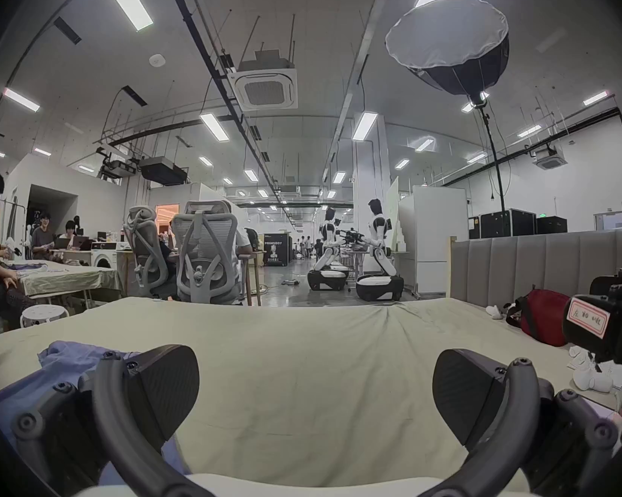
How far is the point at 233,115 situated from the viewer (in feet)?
12.322

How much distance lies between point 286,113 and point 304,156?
6.103ft

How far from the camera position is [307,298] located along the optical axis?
10.984 feet

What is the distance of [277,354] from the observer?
55.5 cm

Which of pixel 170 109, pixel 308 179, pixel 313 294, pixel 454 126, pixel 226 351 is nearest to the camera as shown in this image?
pixel 226 351

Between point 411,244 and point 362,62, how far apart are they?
3.461 meters

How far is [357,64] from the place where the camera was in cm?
293.1

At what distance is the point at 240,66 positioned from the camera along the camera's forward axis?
2321 millimetres

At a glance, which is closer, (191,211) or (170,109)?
(191,211)

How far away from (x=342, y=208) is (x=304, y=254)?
84.62 inches

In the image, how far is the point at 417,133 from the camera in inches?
243.19

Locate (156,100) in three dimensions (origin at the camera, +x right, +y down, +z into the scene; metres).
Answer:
(-4.346, -4.127, 3.992)

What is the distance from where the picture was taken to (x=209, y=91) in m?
3.980

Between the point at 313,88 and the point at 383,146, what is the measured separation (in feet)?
9.006

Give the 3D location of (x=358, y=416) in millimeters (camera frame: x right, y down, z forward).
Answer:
(81, 299, 297)

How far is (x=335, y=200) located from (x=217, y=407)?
25.275ft

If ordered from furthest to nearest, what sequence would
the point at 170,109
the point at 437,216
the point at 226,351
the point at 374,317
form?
the point at 170,109 → the point at 437,216 → the point at 374,317 → the point at 226,351

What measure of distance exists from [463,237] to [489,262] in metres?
2.665

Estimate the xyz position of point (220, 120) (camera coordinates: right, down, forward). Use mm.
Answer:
(-2042, -2864, 3997)

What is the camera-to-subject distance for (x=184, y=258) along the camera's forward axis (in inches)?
54.99

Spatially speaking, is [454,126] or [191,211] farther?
[454,126]

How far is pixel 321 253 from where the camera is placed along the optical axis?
171.00 inches

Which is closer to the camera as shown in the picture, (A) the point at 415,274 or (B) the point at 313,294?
(A) the point at 415,274
